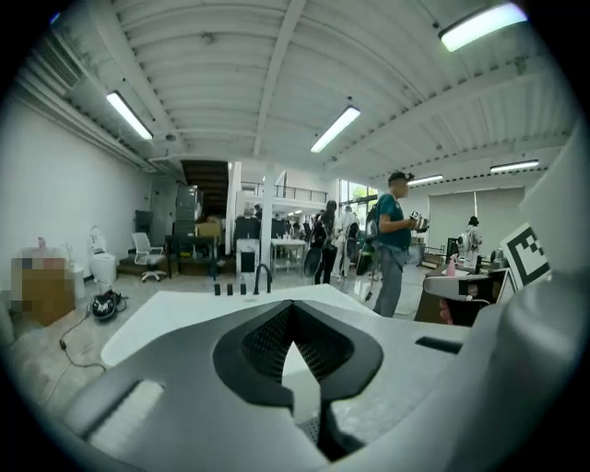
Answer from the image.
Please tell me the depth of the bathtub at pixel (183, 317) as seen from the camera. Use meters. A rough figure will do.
0.62 m

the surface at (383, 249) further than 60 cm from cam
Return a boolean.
true

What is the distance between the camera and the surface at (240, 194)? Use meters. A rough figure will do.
4.38 m

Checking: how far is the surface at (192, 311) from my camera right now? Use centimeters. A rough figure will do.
70 cm

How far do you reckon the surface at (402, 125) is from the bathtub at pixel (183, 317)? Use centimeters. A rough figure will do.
318 cm

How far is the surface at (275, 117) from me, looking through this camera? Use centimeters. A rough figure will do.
190 cm

